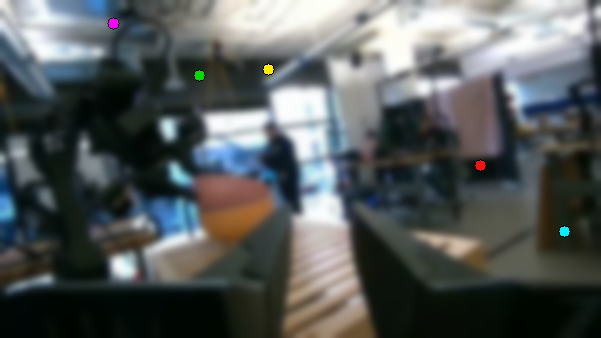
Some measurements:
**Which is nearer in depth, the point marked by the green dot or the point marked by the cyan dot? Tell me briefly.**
The point marked by the cyan dot is in front.

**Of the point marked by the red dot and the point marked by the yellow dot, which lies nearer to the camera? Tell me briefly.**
The point marked by the red dot, I think.

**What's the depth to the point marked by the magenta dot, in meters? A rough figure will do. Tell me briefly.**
Looks like 3.2 metres.

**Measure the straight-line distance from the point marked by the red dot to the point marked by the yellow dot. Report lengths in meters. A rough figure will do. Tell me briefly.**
It comes to 3.4 metres.

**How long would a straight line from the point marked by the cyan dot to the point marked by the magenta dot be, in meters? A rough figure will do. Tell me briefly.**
Just about 4.5 metres.

